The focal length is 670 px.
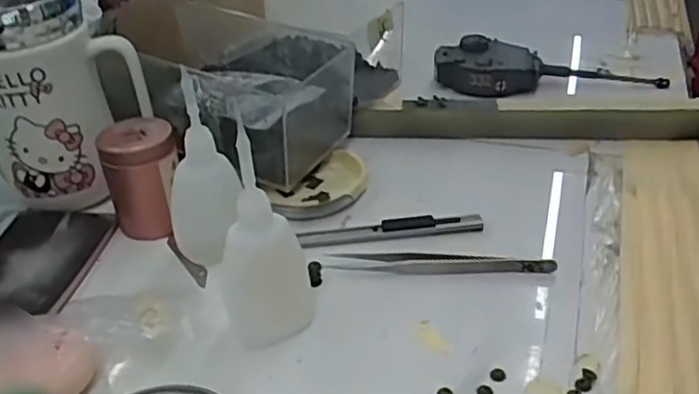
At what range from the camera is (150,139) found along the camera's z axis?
1.322 ft

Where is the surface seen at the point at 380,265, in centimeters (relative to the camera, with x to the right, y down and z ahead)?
(1.7, 3.9, 38.6)

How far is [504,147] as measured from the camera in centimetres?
50.0

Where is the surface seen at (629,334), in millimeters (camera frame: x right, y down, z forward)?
(137, 67, 329)

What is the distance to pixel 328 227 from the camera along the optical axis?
422 millimetres

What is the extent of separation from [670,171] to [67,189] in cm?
40.1

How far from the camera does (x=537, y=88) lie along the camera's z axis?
1.859 ft

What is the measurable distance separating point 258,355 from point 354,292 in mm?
68

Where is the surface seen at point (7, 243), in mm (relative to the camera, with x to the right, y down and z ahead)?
(-212, 29, 419)

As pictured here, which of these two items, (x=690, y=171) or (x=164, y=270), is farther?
(x=690, y=171)

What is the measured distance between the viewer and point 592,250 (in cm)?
39.3

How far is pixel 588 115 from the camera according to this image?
48.3 cm

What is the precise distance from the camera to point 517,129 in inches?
19.60

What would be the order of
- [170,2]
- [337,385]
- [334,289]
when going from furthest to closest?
[170,2] > [334,289] > [337,385]

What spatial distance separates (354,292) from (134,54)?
0.209 m

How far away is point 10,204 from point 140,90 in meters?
0.113

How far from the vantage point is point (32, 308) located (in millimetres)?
362

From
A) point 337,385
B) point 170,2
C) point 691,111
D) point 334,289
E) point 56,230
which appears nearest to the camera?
point 337,385

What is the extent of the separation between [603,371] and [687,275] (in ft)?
0.274

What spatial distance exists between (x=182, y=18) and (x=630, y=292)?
16.15 inches

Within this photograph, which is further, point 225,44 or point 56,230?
point 225,44

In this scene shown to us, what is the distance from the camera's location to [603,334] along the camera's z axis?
13.20 inches

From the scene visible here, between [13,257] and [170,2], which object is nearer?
[13,257]
